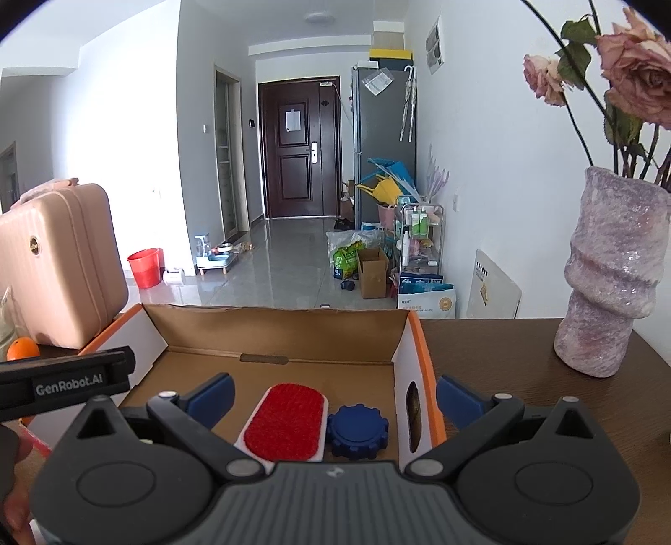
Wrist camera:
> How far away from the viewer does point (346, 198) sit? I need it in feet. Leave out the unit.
13.2
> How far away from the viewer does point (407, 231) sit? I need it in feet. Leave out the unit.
5.8
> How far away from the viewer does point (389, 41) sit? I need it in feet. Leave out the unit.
8.0
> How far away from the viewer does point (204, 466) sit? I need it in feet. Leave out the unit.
0.2
